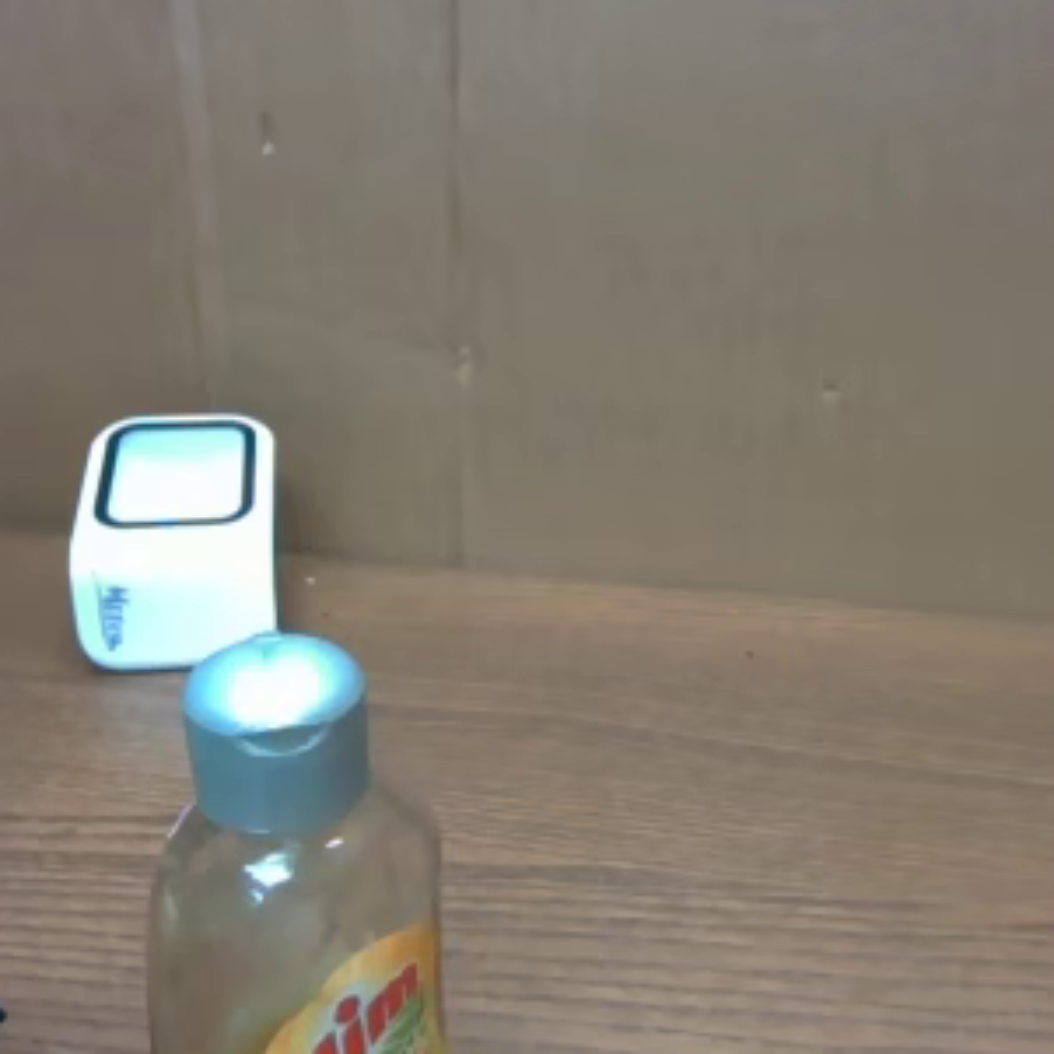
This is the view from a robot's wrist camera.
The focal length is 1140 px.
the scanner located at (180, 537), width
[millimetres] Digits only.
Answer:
89
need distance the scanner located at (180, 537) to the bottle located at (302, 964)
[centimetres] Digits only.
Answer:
35.9
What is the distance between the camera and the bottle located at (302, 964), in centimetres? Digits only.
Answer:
19.9
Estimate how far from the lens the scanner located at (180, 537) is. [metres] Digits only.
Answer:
0.516
